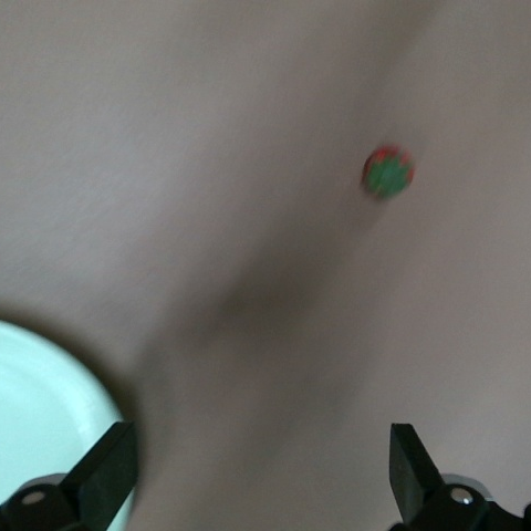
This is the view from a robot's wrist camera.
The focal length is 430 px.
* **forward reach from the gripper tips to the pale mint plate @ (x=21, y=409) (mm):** 78
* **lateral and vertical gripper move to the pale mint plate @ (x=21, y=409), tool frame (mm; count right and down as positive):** (-145, 25)
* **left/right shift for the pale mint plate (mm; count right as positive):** -145
